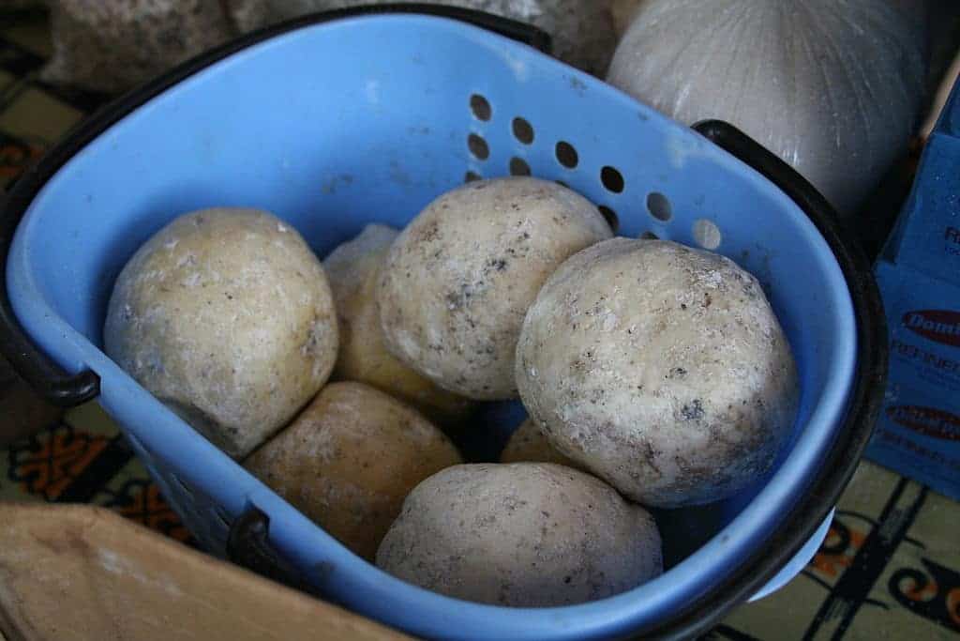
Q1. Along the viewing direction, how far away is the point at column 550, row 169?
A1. about 42.7 in

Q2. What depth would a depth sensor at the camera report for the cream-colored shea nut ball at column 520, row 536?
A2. about 31.9 in

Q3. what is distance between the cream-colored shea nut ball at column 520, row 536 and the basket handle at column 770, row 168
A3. about 11.5 in

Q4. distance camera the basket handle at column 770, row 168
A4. about 36.8 in

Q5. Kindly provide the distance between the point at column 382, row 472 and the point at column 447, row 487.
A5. about 3.7 in

